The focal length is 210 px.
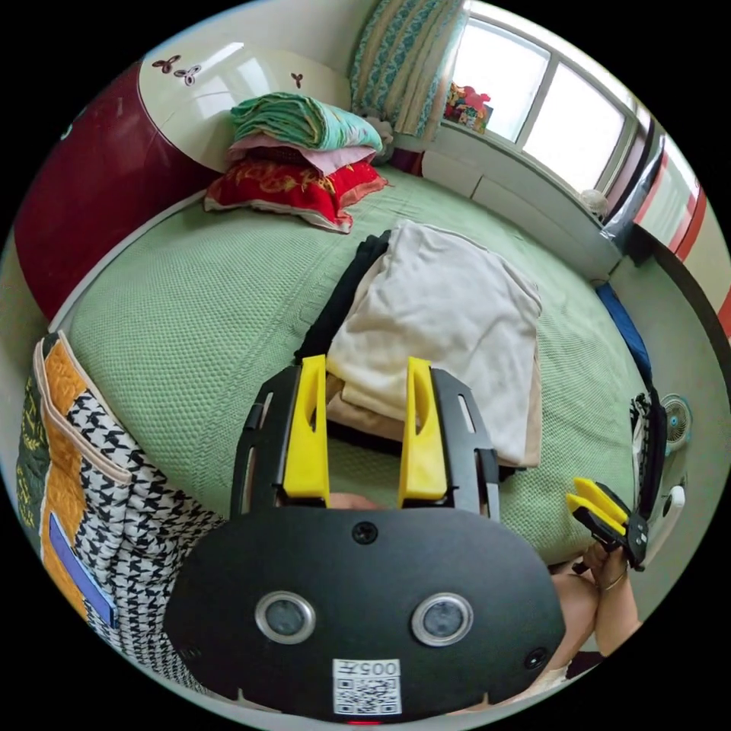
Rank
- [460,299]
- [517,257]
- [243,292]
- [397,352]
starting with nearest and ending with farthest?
[397,352], [460,299], [243,292], [517,257]

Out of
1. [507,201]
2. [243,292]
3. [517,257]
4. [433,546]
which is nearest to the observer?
[433,546]

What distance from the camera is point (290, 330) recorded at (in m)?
0.249

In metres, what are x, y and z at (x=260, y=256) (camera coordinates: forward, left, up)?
(0.304, 0.185, 0.193)

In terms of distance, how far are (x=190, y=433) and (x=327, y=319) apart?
0.611ft

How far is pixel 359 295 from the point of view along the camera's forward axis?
21.7 centimetres

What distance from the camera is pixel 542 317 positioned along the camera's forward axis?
417mm

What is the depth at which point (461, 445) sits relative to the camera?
7.5cm

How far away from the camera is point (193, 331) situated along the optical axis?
0.692ft

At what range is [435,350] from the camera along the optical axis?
0.200 meters

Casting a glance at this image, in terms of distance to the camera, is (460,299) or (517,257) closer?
(460,299)

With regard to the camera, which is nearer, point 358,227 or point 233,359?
point 233,359

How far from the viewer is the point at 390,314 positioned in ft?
0.660

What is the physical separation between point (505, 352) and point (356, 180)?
0.654 meters

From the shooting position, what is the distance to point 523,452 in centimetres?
19.8

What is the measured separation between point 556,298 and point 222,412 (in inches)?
35.59

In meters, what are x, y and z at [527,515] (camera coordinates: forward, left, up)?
(0.201, -0.214, -0.198)

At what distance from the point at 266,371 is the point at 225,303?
12.7 centimetres

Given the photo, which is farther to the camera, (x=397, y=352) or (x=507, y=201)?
(x=507, y=201)

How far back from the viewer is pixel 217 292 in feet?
0.816

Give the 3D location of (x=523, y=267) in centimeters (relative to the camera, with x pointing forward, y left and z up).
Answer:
(57.5, -53.1, 35.4)

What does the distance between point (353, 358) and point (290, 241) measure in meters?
0.316

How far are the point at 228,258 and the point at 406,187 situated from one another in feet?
2.919
